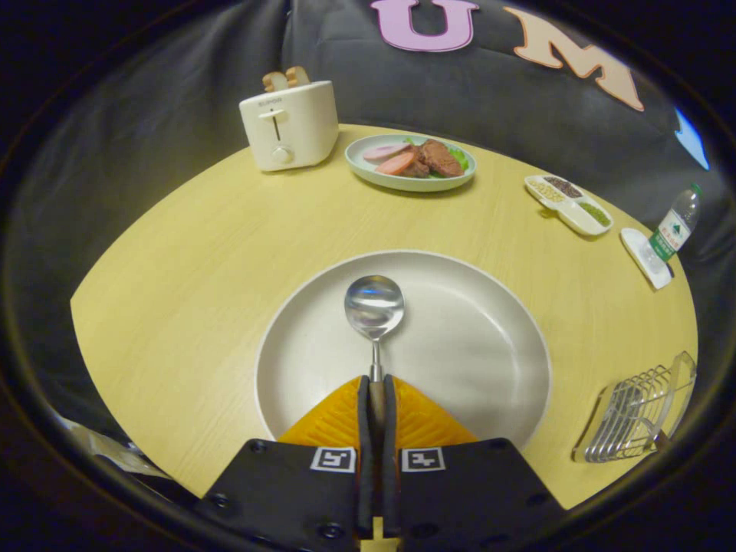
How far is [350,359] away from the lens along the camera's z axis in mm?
178

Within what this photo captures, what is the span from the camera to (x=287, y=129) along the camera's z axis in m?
0.313

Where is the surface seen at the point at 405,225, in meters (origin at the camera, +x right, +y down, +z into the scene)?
(0.044, -0.069, 0.286)

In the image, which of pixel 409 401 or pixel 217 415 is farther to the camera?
pixel 217 415

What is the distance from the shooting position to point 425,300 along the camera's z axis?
8.11 inches

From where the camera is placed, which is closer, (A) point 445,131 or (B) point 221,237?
(B) point 221,237

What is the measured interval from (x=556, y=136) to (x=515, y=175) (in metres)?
0.227

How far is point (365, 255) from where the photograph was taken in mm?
205

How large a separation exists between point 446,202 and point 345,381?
0.284 metres

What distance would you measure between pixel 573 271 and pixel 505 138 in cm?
46.7

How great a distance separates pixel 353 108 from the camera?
2.005 feet

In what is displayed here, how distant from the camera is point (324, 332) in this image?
191mm

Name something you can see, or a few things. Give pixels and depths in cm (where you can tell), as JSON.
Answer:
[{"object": "spoon", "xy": [373, 310], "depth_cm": 18.5}, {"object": "white plate", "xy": [484, 345], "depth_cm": 17.6}, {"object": "wire cutlery holder", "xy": [637, 415]}]

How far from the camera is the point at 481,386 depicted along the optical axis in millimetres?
156

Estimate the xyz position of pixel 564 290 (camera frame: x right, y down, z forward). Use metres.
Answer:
(0.217, 0.015, 0.216)

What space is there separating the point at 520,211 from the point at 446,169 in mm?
131

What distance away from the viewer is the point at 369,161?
391mm

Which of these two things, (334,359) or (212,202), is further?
(212,202)
